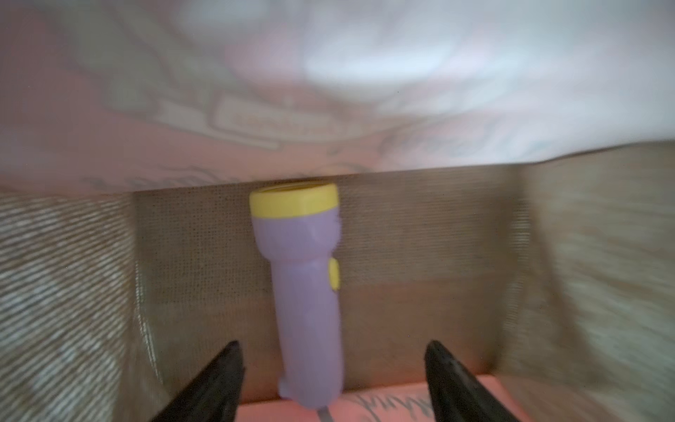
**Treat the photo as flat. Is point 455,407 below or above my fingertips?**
below

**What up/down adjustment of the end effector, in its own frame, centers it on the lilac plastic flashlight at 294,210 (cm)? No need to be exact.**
up: 4 cm

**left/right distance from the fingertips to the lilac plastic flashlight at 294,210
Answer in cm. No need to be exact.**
left: 2 cm

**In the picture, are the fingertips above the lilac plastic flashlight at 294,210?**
no

